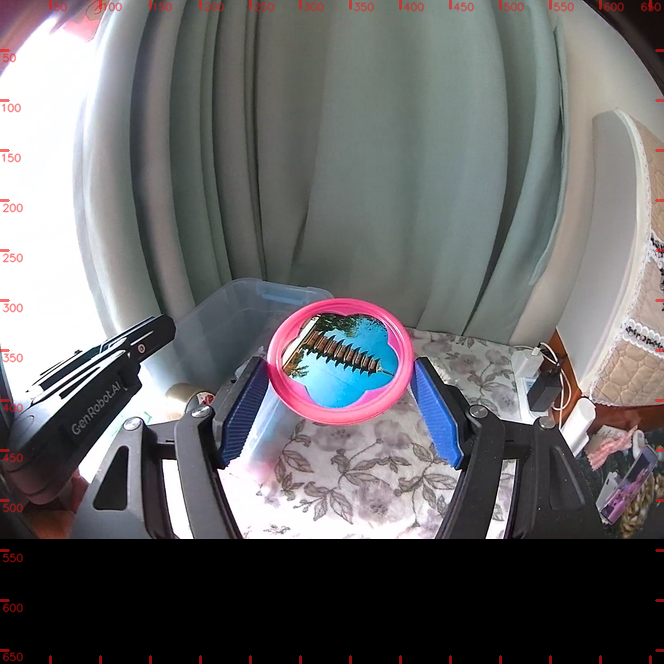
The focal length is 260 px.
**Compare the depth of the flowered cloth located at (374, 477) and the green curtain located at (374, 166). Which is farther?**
The green curtain

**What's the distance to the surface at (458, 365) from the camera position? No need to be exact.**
458 millimetres

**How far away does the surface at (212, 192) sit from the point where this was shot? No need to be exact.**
403 millimetres

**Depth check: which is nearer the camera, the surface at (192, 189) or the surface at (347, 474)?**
The surface at (347, 474)

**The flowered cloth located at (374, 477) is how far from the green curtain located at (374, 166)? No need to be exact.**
471 millimetres

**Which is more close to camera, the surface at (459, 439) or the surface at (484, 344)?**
The surface at (459, 439)

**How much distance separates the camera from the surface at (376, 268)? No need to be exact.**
488 millimetres

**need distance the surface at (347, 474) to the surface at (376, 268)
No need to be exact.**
366 millimetres

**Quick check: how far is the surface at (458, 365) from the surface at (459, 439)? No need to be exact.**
456 millimetres

